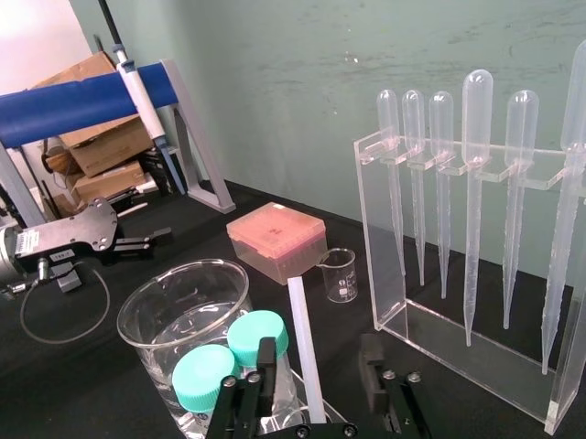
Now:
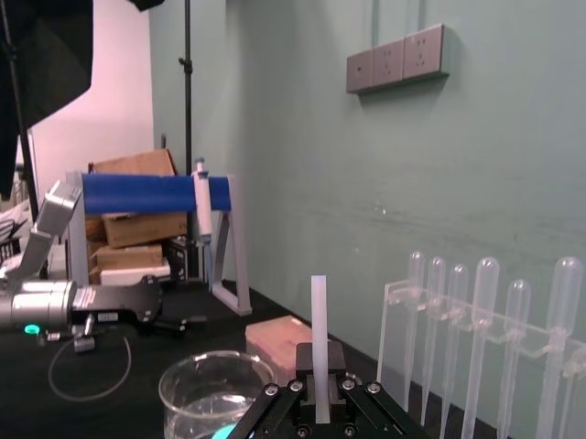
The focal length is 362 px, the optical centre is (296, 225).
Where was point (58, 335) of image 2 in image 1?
[23, 285]
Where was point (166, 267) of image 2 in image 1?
[151, 182]
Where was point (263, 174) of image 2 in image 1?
[215, 52]
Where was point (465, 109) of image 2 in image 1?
out of view
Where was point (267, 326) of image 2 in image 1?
[249, 220]
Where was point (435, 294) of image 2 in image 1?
[415, 139]
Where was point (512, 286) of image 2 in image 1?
[512, 102]
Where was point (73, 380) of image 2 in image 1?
[67, 320]
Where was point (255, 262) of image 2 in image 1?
[237, 154]
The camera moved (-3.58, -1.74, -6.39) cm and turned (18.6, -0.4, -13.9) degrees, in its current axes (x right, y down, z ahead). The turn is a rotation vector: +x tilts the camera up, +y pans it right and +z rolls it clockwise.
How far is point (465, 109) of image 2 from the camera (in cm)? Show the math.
Match in image 1: out of view, so can't triangulate
Depth by eye ~ 68.8 cm
